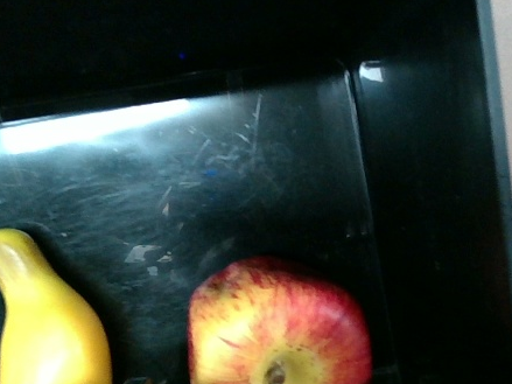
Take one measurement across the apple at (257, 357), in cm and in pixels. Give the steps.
True span: about 6.4 cm
Edges: (189, 357), (370, 357)
Span in the image = 370 - 189 = 181 px
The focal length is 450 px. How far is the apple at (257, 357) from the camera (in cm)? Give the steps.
Distance from the camera = focal length * true span / span in the image = 450 * 6.4 / 181 = 15.9 cm
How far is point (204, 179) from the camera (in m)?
0.198
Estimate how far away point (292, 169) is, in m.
0.206
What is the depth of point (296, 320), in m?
0.155
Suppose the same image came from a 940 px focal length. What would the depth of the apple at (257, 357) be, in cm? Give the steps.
Distance from the camera = focal length * true span / span in the image = 940 * 6.4 / 181 = 33.2 cm
